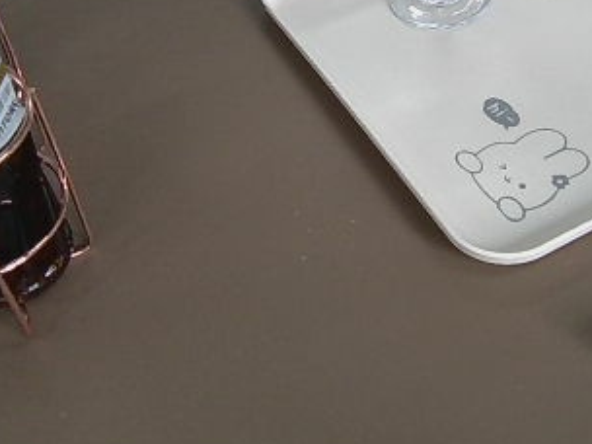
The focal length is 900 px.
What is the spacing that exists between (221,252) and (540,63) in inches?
9.04

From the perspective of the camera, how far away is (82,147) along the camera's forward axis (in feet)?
1.836

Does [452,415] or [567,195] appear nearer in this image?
[452,415]

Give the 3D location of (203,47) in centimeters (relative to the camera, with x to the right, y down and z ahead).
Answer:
(-6.2, -11.7, 60.7)

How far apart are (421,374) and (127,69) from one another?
0.304m

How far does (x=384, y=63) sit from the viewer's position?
22.39 inches

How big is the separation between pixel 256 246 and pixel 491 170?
5.36 inches

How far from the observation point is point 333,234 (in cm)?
48.4

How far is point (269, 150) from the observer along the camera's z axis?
1.746ft

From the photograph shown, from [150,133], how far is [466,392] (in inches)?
10.13

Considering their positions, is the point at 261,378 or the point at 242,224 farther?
the point at 242,224

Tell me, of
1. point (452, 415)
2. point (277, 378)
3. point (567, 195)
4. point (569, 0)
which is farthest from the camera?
point (569, 0)

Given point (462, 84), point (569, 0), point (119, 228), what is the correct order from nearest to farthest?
1. point (119, 228)
2. point (462, 84)
3. point (569, 0)

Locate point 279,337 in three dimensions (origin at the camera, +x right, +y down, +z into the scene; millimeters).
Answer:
(-7, 55, 447)

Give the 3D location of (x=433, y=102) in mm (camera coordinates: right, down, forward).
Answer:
(83, -72, 537)

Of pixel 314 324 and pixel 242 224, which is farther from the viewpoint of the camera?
pixel 242 224

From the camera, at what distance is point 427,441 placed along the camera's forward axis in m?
0.400

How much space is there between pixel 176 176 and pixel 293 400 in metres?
0.166

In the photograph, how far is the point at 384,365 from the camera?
0.428 meters

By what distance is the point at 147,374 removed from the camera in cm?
44.6

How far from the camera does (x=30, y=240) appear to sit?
45.6cm

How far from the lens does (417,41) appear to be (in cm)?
57.7

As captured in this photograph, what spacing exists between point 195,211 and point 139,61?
149mm
